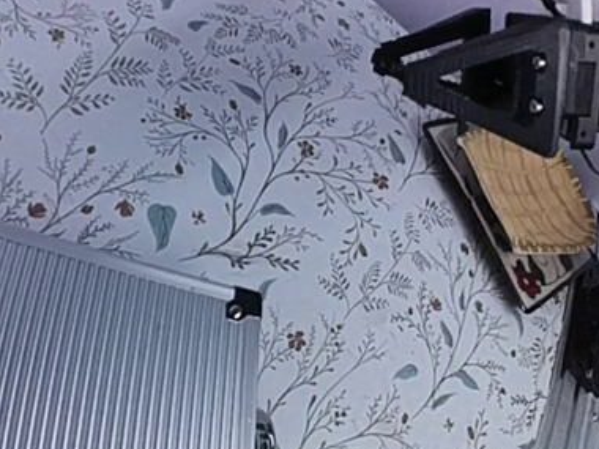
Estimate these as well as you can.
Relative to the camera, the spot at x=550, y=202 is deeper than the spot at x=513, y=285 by eight centimetres.
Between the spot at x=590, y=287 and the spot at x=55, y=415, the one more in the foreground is the spot at x=55, y=415.
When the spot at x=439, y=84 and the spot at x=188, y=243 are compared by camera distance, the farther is the spot at x=188, y=243.
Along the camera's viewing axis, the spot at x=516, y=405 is forty-three centimetres out.
